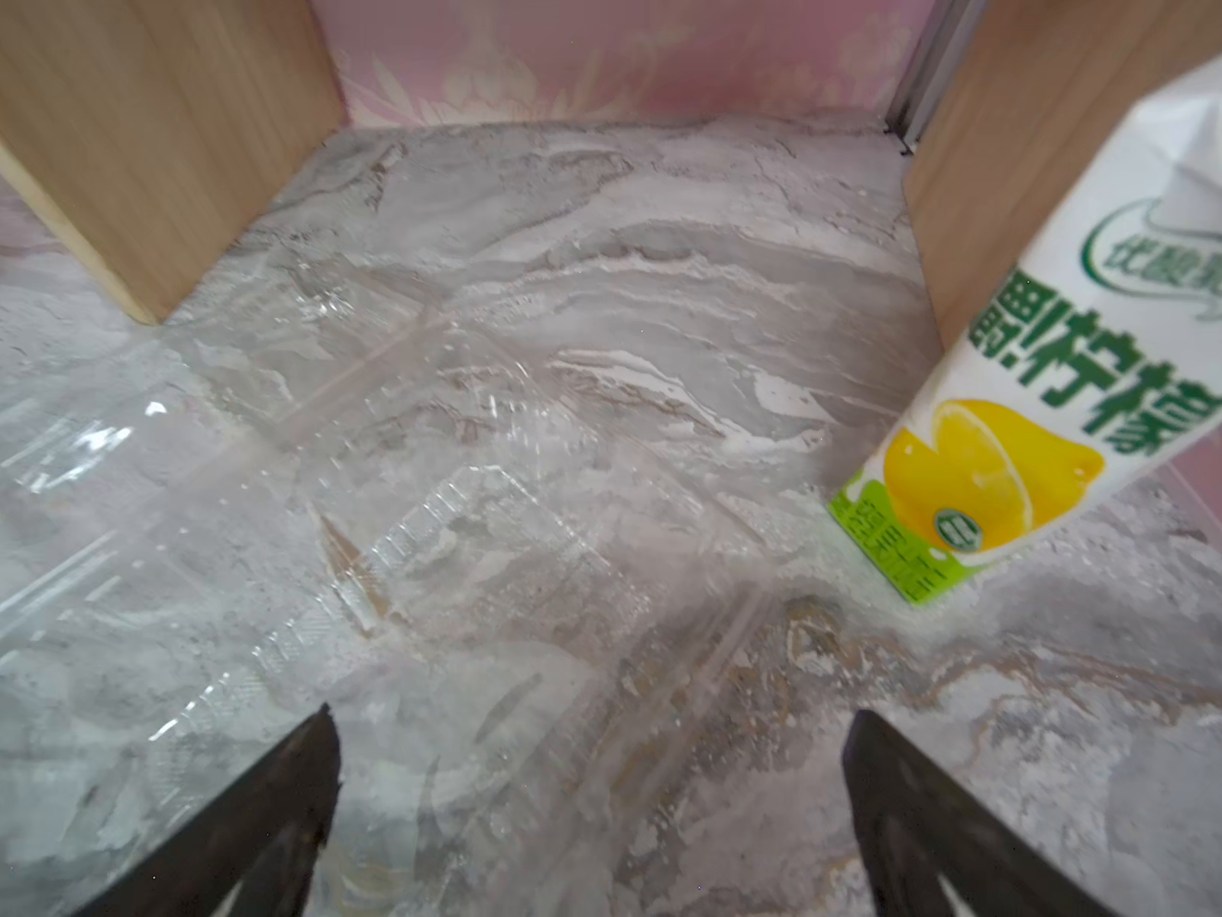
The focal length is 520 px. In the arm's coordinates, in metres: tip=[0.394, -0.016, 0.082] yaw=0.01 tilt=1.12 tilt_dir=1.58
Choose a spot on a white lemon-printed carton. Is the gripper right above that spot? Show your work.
White lemon-printed carton: at (1041, 358)
Where the gripper would land: (584, 790)
Gap right in the picture ≈ 0.101 m
Gap up in the picture ≈ 0.069 m
Picture right, in the arm's axes = (cos(yaw), sin(yaw)) = (cos(0.01), sin(0.01)) = (1.000, 0.010)
Picture up, in the arm's axes = (-sin(yaw), cos(yaw)) = (-0.010, 1.000)
Move = gap right × picture right + gap up × picture up = 0.101 × (1.000, 0.010) + 0.069 × (-0.010, 1.000) = (0.100, 0.070) m
New position = tip + move = (0.394, -0.016) + (0.100, 0.070) = (0.494, 0.054) m
Length of the move = √(0.100² + 0.070²) = 0.122 m
Lined up (within 0.02 m)? 0.122 ≥ 0.02, so no
